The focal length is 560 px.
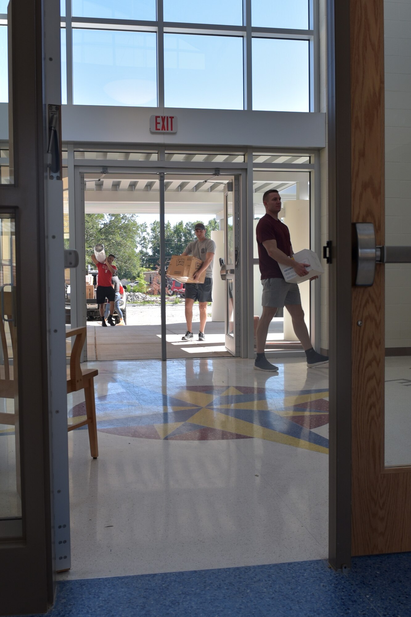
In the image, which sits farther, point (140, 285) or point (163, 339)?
point (140, 285)

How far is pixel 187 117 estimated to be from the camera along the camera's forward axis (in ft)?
19.6

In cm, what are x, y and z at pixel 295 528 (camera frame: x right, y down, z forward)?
(32, 77, 195)

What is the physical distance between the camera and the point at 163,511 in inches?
83.4

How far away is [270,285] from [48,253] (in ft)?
12.8

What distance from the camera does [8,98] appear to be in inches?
57.6

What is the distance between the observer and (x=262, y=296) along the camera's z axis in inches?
212

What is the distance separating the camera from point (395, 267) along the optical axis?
5.56 ft

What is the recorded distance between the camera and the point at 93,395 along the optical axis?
2.71 metres

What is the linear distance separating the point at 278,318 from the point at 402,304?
4788 millimetres

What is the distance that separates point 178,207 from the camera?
896 centimetres

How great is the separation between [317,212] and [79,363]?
461cm

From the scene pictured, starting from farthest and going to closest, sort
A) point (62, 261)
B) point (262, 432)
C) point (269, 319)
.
point (269, 319) → point (262, 432) → point (62, 261)

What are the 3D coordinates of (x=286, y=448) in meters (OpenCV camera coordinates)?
(0.42, 0.72, 2.87)

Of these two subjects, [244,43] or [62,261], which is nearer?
[62,261]

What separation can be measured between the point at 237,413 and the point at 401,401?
1.99 m

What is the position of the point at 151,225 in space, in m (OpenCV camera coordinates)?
(-1.05, -1.62, 10.97)

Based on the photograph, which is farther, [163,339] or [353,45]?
[163,339]

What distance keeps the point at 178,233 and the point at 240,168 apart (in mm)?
2179

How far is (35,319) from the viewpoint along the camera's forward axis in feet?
4.84

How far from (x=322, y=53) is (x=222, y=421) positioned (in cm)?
484

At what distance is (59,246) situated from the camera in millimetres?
1587

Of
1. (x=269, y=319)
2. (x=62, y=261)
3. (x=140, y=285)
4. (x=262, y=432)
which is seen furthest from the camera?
(x=140, y=285)
